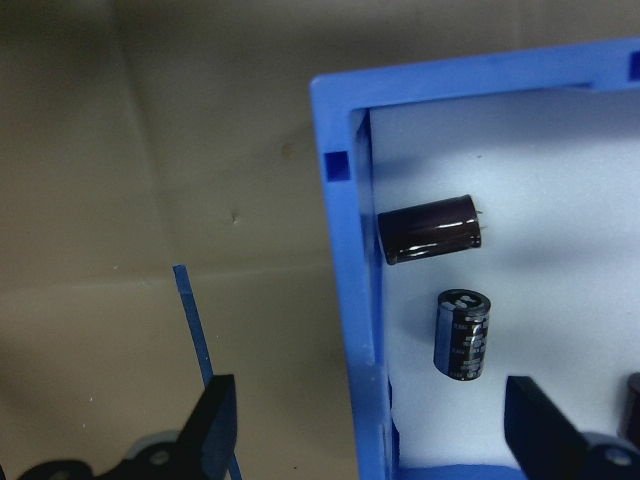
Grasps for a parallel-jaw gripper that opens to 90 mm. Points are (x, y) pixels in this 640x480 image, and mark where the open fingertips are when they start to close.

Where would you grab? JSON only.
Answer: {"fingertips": [[417, 182], [434, 261]]}

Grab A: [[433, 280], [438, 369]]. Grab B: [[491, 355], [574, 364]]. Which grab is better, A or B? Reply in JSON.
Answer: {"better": "A", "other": "misses"}

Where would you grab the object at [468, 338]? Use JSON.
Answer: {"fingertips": [[415, 322], [498, 328]]}

